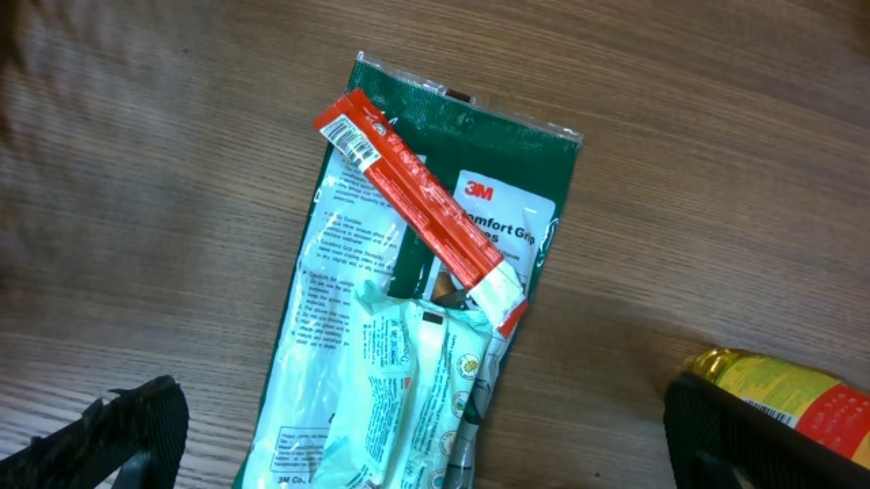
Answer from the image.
Operator: Which of these is nearer to the robot's fingertips: the green packet near (499,158) or the small bottle near (808,400)?
a) the small bottle
b) the green packet
Robot: b) the green packet
Operator: How far does the white instruction-printed pack near (370,364) sit to either side of the jaws?
a) 1.2 in to the right
b) 1.2 in to the left
Robot: b) 1.2 in to the left
Operator: Tool tip moves 8 in along its heading. Still short of the white instruction-printed pack near (370,364) afterwards?
a) No
b) Yes
Robot: a) No
